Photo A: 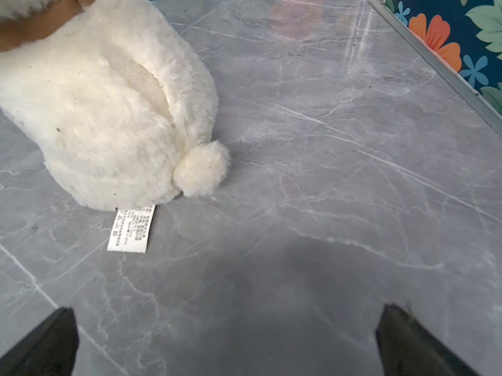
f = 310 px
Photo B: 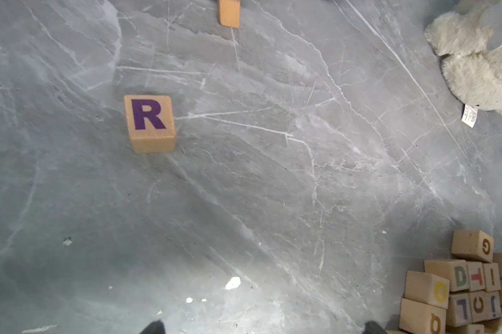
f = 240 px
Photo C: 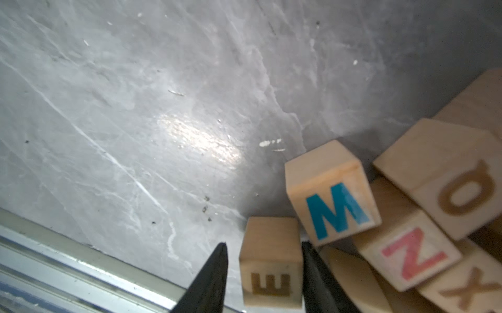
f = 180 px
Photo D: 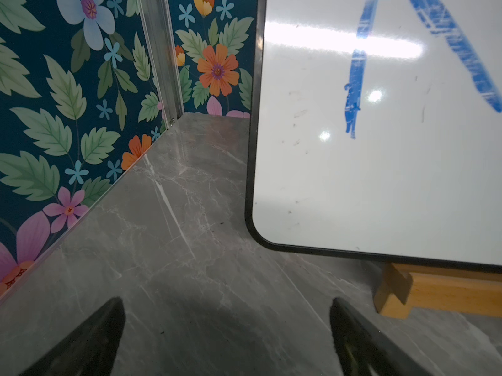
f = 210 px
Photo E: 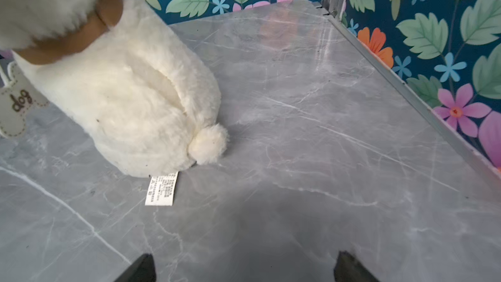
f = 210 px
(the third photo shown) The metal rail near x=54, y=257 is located 0.159 metres from the end effector's fingertips.
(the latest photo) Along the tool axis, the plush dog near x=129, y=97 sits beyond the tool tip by 0.069 metres.
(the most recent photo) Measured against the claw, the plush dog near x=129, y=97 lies left.
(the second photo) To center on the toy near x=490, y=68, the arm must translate right.
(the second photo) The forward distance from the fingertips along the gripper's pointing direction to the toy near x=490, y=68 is 0.278 metres.
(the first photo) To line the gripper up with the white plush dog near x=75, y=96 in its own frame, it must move 0.045 metres up.
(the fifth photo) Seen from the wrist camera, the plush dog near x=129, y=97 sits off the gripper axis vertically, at 0.053 metres up.
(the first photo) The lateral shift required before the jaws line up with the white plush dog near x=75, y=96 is 0.066 metres to the left.
